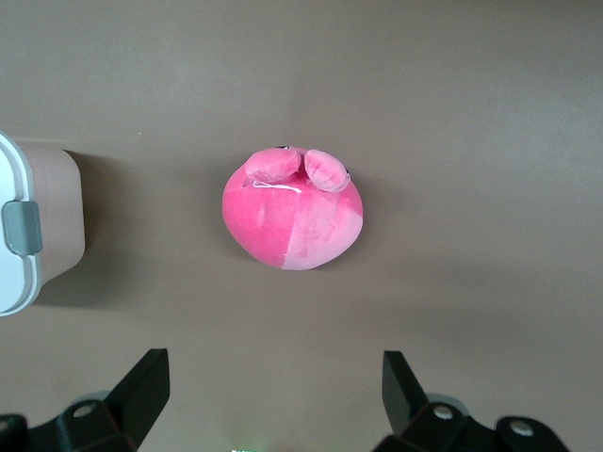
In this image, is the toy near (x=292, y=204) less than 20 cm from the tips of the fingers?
no

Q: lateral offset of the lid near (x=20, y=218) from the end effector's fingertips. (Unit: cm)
left: 32.4

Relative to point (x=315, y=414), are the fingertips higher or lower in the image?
higher

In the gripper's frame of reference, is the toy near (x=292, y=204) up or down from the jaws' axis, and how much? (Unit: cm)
up: 5.5

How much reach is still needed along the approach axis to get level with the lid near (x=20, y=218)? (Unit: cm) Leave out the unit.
27.5

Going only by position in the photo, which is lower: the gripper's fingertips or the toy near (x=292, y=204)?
the gripper's fingertips

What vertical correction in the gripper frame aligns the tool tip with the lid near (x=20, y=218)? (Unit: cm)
up: 3.9

